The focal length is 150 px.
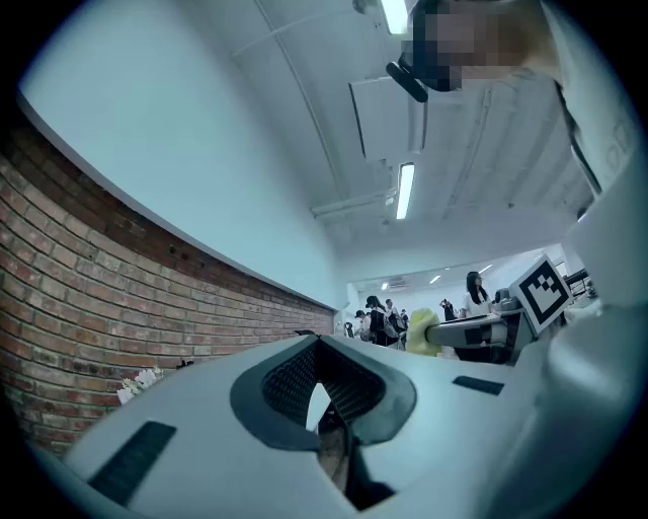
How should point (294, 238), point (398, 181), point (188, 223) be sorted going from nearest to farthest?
point (188, 223) < point (294, 238) < point (398, 181)

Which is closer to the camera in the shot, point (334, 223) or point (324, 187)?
point (324, 187)

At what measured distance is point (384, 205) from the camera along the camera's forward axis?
234.9cm

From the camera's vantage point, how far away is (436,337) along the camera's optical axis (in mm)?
167

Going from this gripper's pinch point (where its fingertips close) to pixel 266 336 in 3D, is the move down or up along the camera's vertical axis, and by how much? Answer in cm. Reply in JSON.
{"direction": "down", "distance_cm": 58.8}

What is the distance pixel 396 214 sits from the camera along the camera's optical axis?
2.710 meters

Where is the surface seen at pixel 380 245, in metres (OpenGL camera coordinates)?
(1.444, 0.369, -3.717)

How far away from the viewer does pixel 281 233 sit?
1.438 metres

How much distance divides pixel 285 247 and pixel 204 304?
0.878 metres

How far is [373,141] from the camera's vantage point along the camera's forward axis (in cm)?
141.0

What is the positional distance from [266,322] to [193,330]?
2.129 ft

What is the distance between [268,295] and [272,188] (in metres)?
1.015

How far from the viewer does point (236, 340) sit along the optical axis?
0.877m

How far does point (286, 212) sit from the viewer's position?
1.579 meters

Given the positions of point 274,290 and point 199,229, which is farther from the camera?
point 274,290

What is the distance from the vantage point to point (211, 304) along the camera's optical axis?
2.495 feet

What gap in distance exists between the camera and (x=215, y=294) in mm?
803

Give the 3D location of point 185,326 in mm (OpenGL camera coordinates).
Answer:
(-691, -336, -583)

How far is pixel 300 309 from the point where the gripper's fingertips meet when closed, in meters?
1.877

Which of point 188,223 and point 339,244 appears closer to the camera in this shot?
point 188,223

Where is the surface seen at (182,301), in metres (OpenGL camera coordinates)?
(-0.706, -0.208, -0.600)

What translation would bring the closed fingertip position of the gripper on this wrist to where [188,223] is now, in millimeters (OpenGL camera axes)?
(-631, 225, -459)

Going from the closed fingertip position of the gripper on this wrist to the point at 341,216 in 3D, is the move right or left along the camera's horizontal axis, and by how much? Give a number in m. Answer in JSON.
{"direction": "right", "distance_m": 0.379}

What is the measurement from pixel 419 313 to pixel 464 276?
19.228ft

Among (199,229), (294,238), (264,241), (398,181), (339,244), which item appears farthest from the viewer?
(339,244)

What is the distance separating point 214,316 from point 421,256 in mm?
4031

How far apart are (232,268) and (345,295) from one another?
9.875ft
